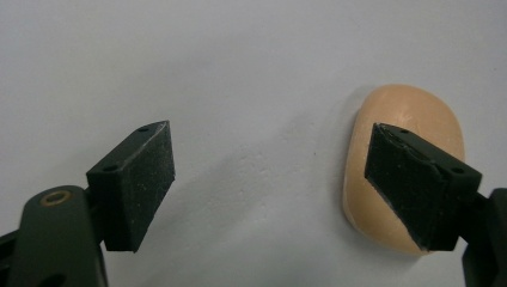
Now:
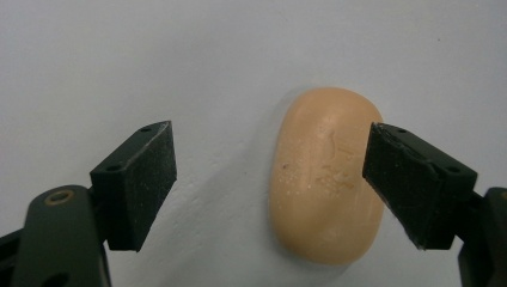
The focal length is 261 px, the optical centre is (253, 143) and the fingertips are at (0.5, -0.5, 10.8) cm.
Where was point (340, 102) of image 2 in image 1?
[411, 98]
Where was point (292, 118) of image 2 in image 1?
[367, 110]
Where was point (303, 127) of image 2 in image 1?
[377, 118]
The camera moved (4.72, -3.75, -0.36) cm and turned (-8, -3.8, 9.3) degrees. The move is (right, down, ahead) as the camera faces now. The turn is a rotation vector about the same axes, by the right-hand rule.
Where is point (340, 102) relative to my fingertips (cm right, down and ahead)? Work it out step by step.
Match in image 1: (411, 98)
Lens distortion: small
With the camera's turn undone = (411, 98) rotated by (8, 3.8, -9.3) degrees = (430, 27)
Disparity in x = 430 − 340 = 90 px
Pixels from centre = 430 − 253 = 177 px
Depth = (focal length × move right − pixels from centre × move ahead) / disparity = (261 × 4.72 − 177 × (-0.36)) / 90 = (1231.92 − (-63.72)) / 90 = 1295.64 / 90 = 14.4 cm
Right of the camera = (x − centre x) × depth / focal length = (340 − 253) × 14.4 / 261 = 4.8 cm
Down from the camera = (y − centre y) × depth / focal length = (102 − 143) × 14.4 / 261 = -2.3 cm
Offset = (right, down, depth) − fingertips = (4.8, -2.3, 14.4) − (0.5, -0.5, 10.8) = (4.3, -1.8, 3.6) cm
Between the fingers? no
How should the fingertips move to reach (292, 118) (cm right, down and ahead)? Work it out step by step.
Match in image 1: (367, 110)
Lens distortion: small
With the camera's turn undone = (367, 110) rotated by (8, 3.8, -9.3) degrees = (382, 50)
Disparity in x = 382 − 292 = 90 px
Pixels from centre = 382 − 253 = 129 px
Depth = (focal length × move right − pixels from centre × move ahead) / disparity = (261 × 4.72 − 129 × (-0.36)) / 90 = (1231.92 − (-46.44)) / 90 = 1278.36 / 90 = 14.2 cm
Right of the camera = (x − centre x) × depth / focal length = (292 − 253) × 14.2 / 261 = 2.1 cm
Down from the camera = (y − centre y) × depth / focal length = (118 − 143) × 14.2 / 261 = -1.4 cm
Offset = (right, down, depth) − fingertips = (2.1, -1.4, 14.2) − (0.5, -0.5, 10.8) = (1.6, -0.9, 3.4) cm
Between the fingers? no
